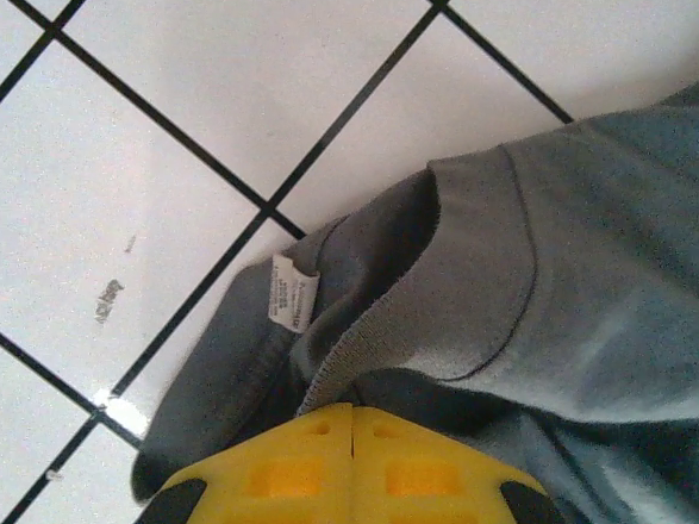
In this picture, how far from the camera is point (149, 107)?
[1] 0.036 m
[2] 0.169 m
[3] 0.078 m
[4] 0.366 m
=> [2] 0.169 m
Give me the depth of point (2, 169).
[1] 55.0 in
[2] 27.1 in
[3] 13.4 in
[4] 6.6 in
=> [4] 6.6 in
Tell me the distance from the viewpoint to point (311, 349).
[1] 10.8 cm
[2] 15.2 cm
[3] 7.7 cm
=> [2] 15.2 cm
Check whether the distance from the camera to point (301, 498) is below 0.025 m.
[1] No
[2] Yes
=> [1] No
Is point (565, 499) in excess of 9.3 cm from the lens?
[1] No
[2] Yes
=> [2] Yes
